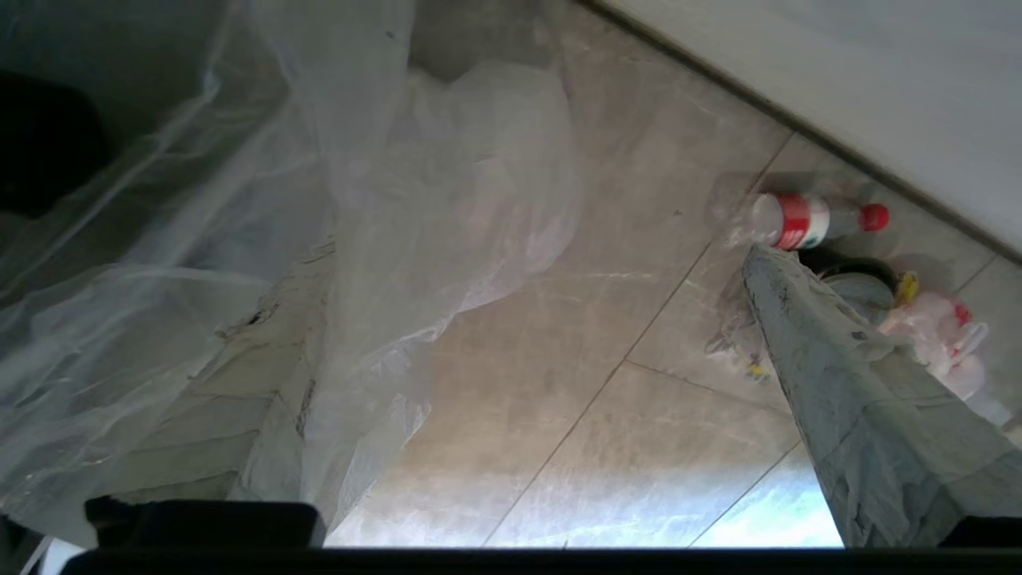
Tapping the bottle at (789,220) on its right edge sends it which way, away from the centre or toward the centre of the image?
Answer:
toward the centre
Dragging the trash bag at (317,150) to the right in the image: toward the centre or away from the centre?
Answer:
toward the centre
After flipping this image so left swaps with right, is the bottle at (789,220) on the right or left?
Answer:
left
